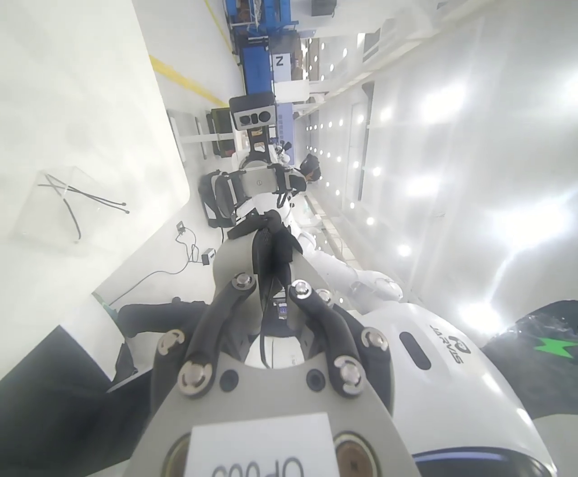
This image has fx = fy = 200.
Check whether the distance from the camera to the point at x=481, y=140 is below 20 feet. Yes
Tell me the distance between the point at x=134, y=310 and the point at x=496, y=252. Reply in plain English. I'd say 15.5 feet.
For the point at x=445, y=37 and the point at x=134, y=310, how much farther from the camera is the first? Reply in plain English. Depth difference is 8.8 feet.
